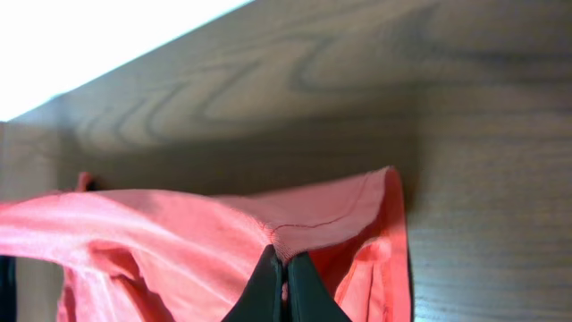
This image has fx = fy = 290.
The point at column 271, row 40 is at a depth of 27.3 cm.
A straight line from the point at column 378, row 143 to the point at column 482, row 140 would be 6.3 cm long.
In this image, the point at column 250, row 76 is behind the point at column 542, row 212 by roughly 12.9 cm.
Along the camera's viewing axis, the point at column 378, row 143 is 21.1 cm out.
From the lens, the point at column 475, row 42 is about 17.7 cm away.
The point at column 418, row 96 is at a depth of 19.5 cm.
